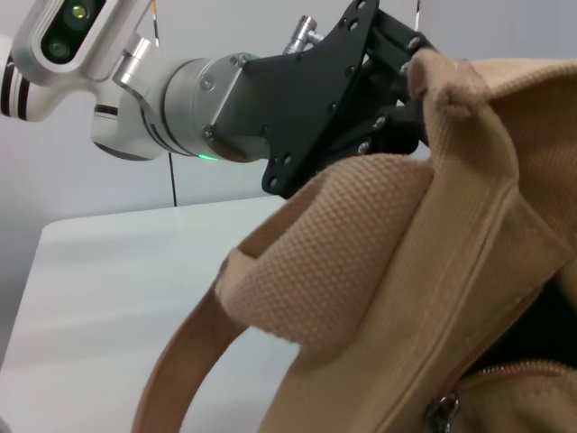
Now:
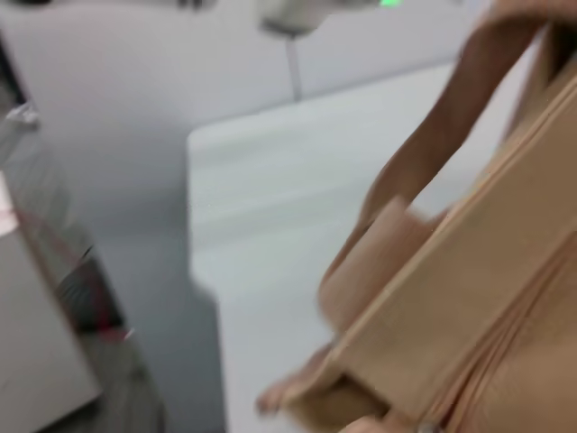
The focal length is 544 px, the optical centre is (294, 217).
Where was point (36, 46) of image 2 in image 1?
out of view
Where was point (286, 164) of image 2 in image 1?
[138, 276]
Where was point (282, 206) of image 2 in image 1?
[118, 326]
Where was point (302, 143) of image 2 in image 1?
[162, 254]
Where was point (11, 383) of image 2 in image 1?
out of view
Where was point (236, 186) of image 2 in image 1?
[74, 295]
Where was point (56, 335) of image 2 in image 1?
out of view
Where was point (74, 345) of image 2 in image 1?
out of view
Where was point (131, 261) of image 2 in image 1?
out of view
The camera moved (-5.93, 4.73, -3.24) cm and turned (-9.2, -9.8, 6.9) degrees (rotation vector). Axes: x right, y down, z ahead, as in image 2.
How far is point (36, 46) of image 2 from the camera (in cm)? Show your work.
Same point in image 1: out of view, so can't triangulate
Depth by eye ≈ 78.2 cm
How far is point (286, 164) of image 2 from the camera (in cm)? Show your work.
Same point in image 1: (138, 276)
Lens distortion: small
With the camera's turn undone = (138, 276) rotated by (9.2, 9.8, -6.9) degrees = (238, 200)
Shift in x = 238 - 286 = -48 px
Pixels from centre = 238 - 294 = -56 px
Depth = (focal length × move right - pixels from centre × move ahead) / shift = (544 × (-5.93) - (-56) × (-3.24)) / (-48) = (-3225.92 - 181.44) / (-48) = -3407.36 / (-48) = 71.0 cm
